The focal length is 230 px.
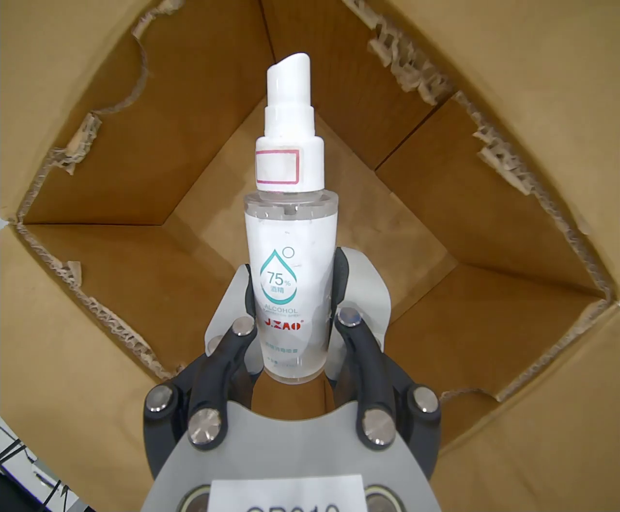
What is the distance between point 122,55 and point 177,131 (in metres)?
0.07

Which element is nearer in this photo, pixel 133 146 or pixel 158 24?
pixel 158 24

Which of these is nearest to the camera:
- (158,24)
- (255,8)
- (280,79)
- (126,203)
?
(280,79)

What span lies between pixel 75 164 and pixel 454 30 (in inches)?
8.80

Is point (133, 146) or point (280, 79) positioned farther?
point (133, 146)

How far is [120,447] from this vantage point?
14.1 centimetres

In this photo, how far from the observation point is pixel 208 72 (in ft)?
0.55

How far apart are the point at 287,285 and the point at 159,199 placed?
21.6 cm

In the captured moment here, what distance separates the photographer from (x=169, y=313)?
7.24 inches

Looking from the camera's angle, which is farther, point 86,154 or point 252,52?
point 252,52

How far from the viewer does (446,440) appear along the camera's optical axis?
141mm

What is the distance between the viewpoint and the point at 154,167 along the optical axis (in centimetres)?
20.0

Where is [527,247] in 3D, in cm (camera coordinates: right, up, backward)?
(14.4, 0.5, -14.1)

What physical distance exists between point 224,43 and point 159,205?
0.17 metres

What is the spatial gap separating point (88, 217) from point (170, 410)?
0.640 feet

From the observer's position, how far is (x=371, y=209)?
0.26 m

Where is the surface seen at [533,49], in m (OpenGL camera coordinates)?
(0.103, 0.093, -0.088)

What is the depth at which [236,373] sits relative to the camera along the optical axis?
0.08 m

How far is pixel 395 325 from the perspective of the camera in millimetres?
279

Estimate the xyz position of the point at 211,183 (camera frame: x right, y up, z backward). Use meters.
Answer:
(-0.108, 0.083, -0.269)

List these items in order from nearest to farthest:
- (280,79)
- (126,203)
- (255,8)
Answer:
(280,79), (255,8), (126,203)

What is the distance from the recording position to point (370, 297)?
0.09 m

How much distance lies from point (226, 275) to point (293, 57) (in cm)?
24.5
